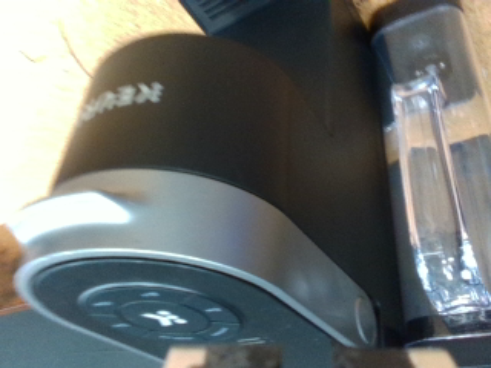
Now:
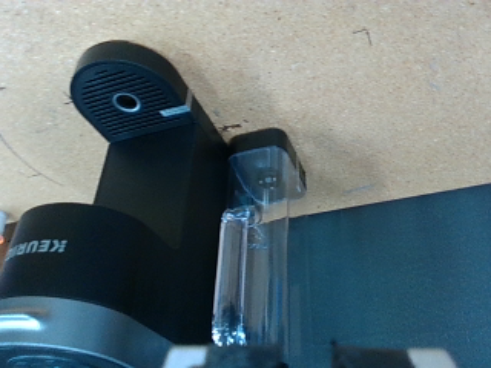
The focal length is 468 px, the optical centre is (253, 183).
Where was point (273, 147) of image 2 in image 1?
[442, 8]
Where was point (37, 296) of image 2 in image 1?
[119, 170]
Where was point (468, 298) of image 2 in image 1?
out of view
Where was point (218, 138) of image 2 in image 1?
[354, 14]
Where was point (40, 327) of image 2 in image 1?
[129, 218]
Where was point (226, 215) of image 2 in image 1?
[397, 92]
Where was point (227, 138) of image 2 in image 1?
[367, 14]
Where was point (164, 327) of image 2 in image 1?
[332, 246]
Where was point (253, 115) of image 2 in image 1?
out of view
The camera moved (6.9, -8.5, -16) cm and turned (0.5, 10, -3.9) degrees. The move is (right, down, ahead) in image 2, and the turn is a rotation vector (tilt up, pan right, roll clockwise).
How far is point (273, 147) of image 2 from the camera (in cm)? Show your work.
Same point in image 1: (442, 8)
Lens distortion: small
Corrected for the turn = (442, 8) rotated by (-0.5, -10, 3.9) degrees = (362, 32)
Shift in y = 32 - 147 = -115 px
Pixels from centre = 32 - 183 = -151 px
Depth = (focal length * move down - pixels from centre * move ahead) / shift = (468 * (-8.5) - (-151) * (-16)) / (-115) = (-3978 - 2416) / (-115) = -6394 / (-115) = 55.6 cm
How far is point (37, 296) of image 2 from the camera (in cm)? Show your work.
Same point in image 1: (119, 170)
Lens distortion: small
Corrected for the turn = (119, 170) rotated by (-0.5, -10, 3.9) degrees = (26, 161)
Shift in y = 161 - 296 = -135 px
Pixels from centre = 161 - 183 = -22 px
Depth = (focal length * move down - pixels from centre * move ahead) / shift = (468 * (-8.5) - (-22) * (-16)) / (-135) = (-3978 - 352) / (-135) = -4330 / (-135) = 32.1 cm
